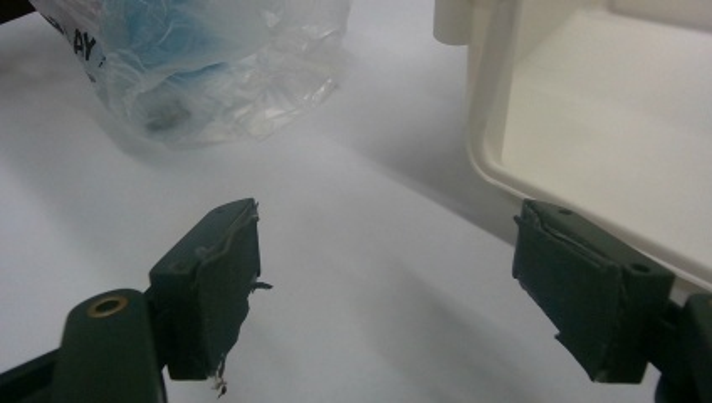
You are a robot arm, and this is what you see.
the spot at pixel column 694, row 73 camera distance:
20 cm
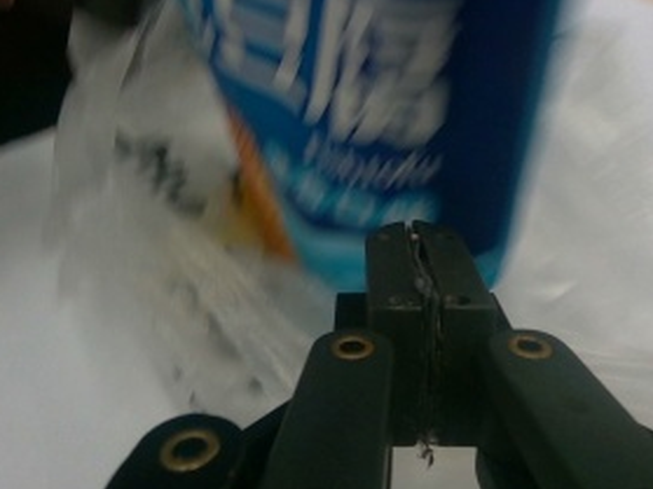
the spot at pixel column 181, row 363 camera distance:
24 cm
